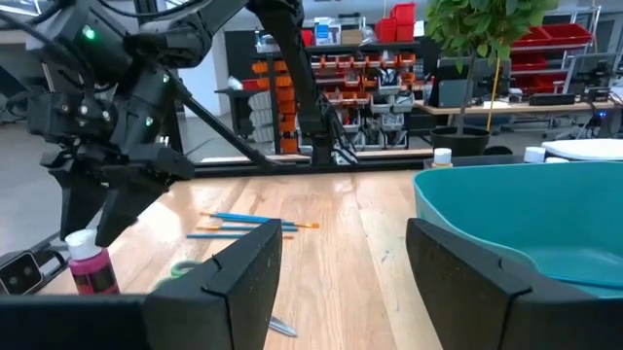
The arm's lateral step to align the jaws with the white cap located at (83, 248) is 0.201 metres to the left.
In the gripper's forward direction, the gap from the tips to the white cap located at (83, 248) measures 0.126 metres.
